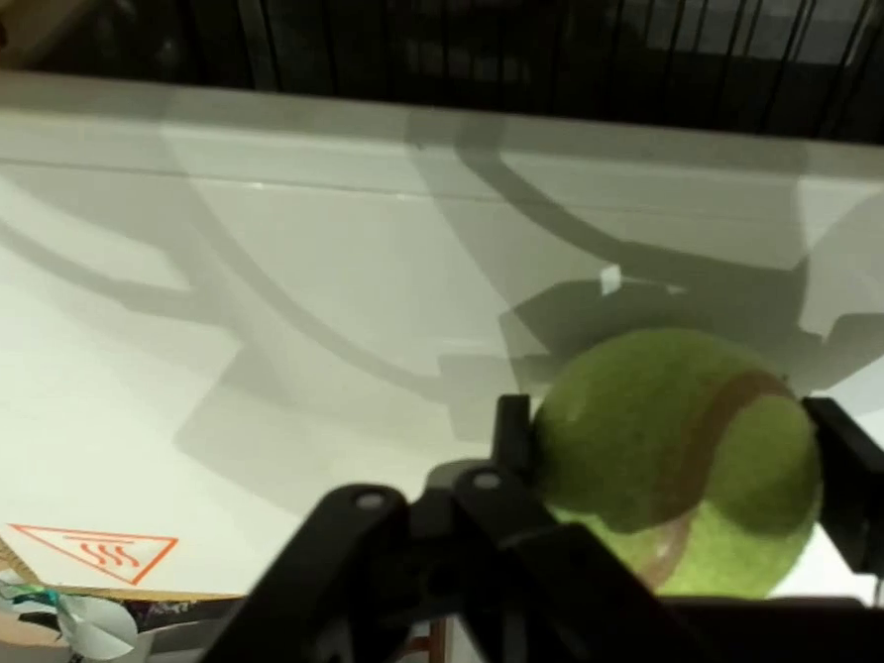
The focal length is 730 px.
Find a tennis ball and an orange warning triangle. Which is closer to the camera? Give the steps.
Tennis ball: pixel (677, 466), depth ≈ 13.6 cm
Orange warning triangle: pixel (105, 555), depth ≈ 25.7 cm
Comparison: 13.6 < 25.7
Closer: tennis ball
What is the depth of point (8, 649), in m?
1.52
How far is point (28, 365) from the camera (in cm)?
18.3
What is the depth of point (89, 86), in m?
0.14
